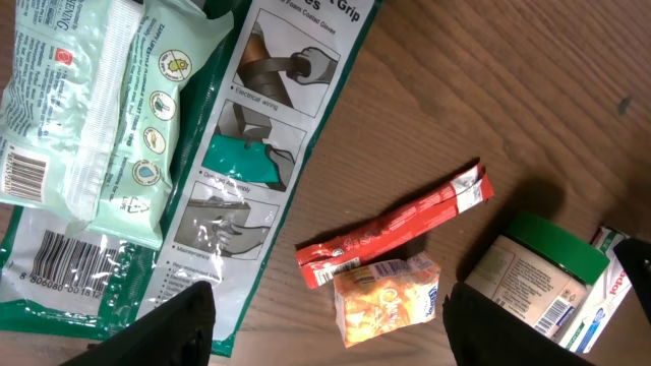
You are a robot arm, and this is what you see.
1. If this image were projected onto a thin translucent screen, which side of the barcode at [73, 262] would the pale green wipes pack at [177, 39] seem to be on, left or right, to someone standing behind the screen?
Left.
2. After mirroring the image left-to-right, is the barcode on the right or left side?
Right.
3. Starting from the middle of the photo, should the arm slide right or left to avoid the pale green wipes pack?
Right.
